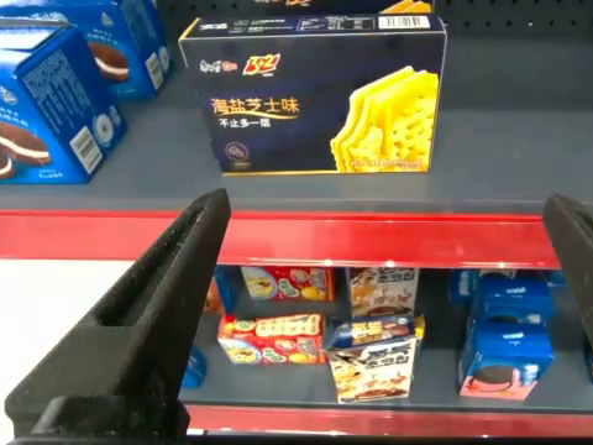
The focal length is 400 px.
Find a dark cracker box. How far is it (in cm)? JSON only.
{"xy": [324, 100], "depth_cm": 26.2}
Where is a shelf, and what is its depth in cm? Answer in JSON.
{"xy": [367, 235], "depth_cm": 28.0}
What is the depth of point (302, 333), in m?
0.562
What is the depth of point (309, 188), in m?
0.291
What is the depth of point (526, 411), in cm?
56.1
